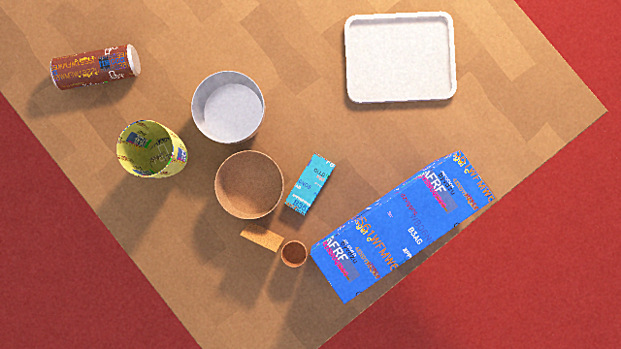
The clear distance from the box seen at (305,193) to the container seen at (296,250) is 42 mm.
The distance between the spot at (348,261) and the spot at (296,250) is 182 mm.
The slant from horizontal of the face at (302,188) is 0 deg.
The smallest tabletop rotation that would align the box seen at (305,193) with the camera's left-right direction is 58 deg.
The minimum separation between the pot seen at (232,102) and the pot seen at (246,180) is 16 mm.
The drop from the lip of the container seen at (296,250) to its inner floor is 32 mm.
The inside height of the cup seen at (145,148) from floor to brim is 128 mm.
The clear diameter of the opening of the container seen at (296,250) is 39 mm.
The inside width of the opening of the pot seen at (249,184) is 105 mm.
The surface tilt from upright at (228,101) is 90 deg.
